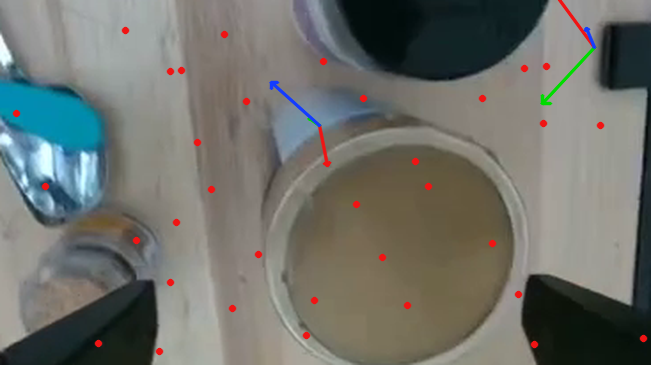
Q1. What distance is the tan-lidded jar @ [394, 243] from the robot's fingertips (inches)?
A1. From the end effector fingertips to the tan-lidded jar @ [394, 243] it is 1 inch.

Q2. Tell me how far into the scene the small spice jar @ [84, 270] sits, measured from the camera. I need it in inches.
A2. From where the picture was taken, the small spice jar @ [84, 270] is about 7 inches away.

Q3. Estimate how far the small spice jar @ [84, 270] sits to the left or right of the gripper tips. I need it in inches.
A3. The side offset from the fingertips to the small spice jar @ [84, 270] works out to 3 inches left.

